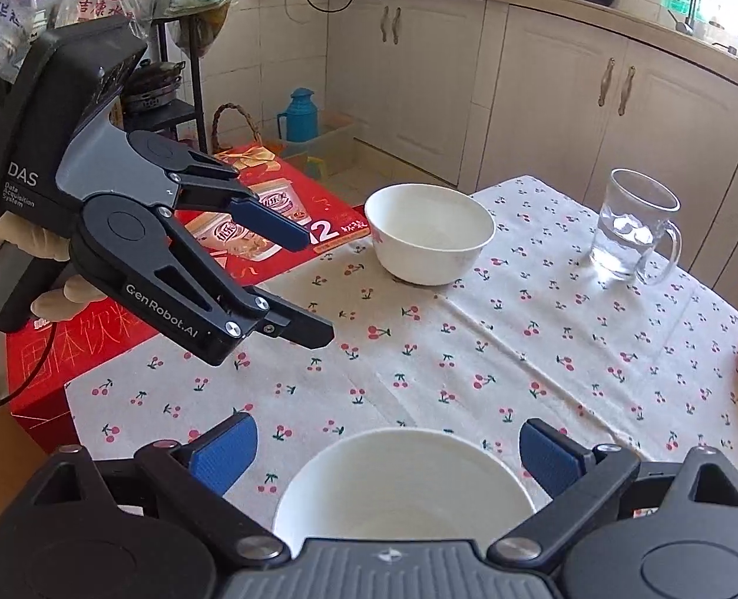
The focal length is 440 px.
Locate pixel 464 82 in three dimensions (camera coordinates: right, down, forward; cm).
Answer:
(30.0, -70.7, 127.5)

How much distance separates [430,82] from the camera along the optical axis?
1.373m

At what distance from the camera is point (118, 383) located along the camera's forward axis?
10.98 inches

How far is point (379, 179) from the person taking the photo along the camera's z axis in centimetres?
174.5

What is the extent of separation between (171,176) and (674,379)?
0.403m

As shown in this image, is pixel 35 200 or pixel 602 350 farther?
pixel 602 350

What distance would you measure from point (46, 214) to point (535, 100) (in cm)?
127.7

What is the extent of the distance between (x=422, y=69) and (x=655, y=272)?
4.043 ft

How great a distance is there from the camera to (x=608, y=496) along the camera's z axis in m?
0.066

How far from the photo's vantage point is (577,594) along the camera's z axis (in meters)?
0.040

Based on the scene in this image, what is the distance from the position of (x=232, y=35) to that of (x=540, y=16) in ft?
3.563

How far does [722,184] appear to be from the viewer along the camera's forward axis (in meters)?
0.790

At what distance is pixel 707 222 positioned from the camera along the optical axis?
0.863 meters

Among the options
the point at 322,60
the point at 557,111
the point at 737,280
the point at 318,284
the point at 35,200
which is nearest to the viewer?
the point at 35,200

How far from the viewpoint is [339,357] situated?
1.030 feet

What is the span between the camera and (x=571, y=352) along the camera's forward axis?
328mm

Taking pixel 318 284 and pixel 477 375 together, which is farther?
pixel 318 284

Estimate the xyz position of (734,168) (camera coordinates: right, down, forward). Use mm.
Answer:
(871, -332, 748)

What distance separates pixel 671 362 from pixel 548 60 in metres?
1.033

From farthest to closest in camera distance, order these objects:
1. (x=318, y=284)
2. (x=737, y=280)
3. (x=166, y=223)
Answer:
1. (x=737, y=280)
2. (x=318, y=284)
3. (x=166, y=223)

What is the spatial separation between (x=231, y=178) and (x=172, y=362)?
14.1cm

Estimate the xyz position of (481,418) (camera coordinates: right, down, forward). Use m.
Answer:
(0.075, 0.080, 0.280)

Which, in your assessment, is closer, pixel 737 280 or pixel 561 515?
pixel 561 515
